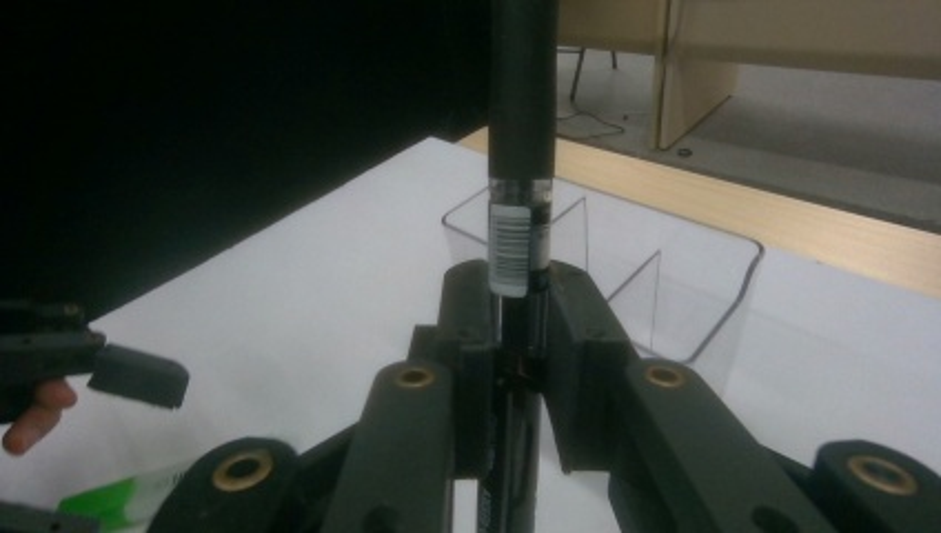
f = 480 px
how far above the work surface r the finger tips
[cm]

15.4 cm

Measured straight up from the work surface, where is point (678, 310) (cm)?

5.2 cm

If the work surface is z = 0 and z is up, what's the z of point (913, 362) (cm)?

0.0 cm

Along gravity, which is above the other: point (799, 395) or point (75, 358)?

Point (75, 358)

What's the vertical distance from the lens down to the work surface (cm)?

23.1 cm

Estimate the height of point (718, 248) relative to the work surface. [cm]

9.4 cm

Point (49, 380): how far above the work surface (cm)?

8.8 cm

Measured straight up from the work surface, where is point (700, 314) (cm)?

5.6 cm

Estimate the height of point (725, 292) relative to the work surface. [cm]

7.4 cm

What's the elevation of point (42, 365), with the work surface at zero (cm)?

9.8 cm

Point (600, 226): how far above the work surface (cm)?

8.5 cm

